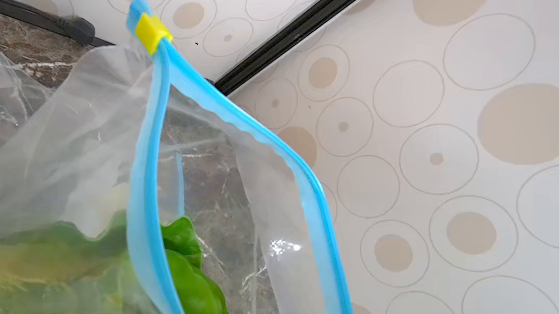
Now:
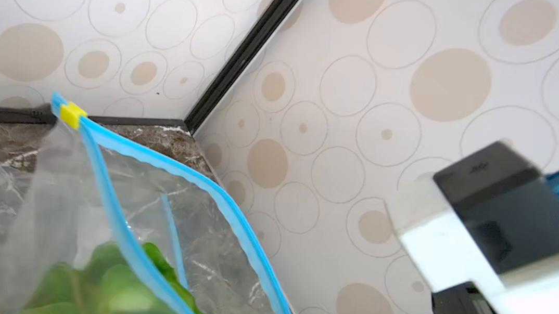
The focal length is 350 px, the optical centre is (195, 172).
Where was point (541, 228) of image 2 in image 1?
moved
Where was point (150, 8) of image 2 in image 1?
out of view
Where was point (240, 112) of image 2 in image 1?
[277, 90]
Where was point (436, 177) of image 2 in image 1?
moved
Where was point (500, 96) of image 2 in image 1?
out of view
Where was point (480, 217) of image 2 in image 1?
moved
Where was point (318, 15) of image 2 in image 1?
[396, 6]
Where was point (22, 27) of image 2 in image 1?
out of view
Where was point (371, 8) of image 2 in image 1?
[461, 13]
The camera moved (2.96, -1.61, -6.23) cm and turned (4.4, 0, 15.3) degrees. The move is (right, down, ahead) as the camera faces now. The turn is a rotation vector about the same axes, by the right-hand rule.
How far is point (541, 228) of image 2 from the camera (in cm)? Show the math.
Match in image 1: it moved, so can't triangulate
Estimated depth ≈ 10.6 cm
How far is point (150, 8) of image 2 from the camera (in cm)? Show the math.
Match in image 1: out of view, so can't triangulate
Estimated depth ≈ 59.4 cm
